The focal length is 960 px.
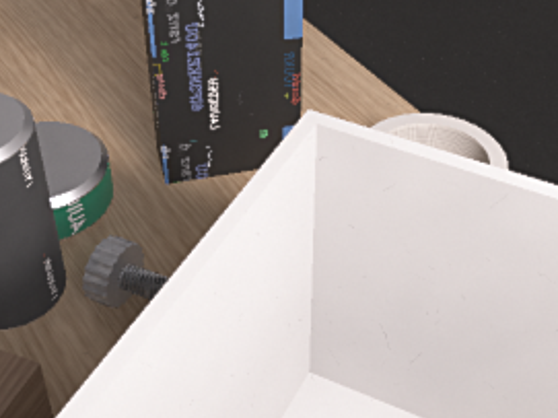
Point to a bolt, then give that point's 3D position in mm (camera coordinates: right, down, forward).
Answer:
[120,272], at (-88, 35, 537)

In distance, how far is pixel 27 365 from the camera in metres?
0.463

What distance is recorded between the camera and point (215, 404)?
397mm

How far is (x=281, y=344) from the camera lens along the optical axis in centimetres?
45.4

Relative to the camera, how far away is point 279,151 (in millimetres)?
388

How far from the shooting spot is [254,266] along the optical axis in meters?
0.388

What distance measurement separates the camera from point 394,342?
466mm
